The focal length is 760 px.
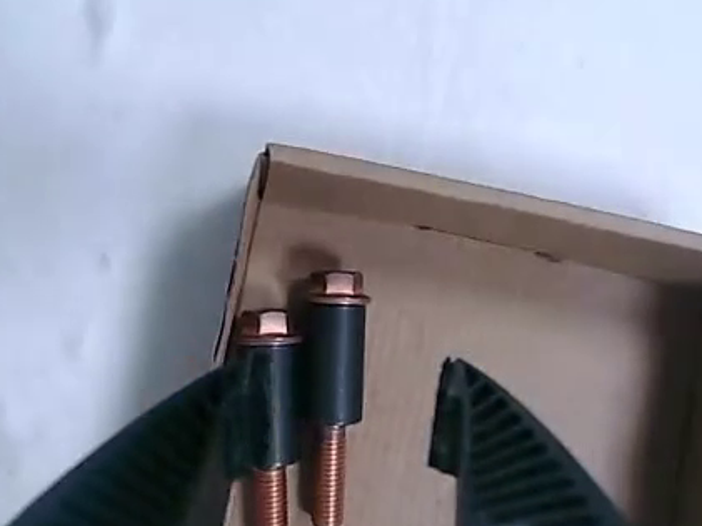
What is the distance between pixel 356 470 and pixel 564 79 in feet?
0.426

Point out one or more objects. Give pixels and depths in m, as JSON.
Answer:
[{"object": "cardboard box", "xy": [517, 226], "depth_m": 0.198}]

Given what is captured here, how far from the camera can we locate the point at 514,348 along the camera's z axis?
0.227 metres

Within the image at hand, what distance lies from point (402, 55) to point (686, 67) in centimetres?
8.6

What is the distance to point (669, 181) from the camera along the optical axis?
9.21 inches

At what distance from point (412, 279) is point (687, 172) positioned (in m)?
0.089

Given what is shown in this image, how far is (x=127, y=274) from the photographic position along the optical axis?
8.31 inches

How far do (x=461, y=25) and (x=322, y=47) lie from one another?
0.137 feet

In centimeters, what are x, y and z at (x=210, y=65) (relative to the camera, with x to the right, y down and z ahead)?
(-4.0, -5.7, 21.5)

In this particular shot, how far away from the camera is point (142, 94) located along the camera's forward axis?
212 millimetres

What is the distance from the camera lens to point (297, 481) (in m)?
0.214

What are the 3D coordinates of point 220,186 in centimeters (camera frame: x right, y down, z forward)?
(-3.7, -2.2, 21.5)

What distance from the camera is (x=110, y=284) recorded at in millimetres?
210

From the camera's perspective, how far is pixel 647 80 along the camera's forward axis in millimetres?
234

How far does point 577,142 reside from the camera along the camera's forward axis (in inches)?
9.09
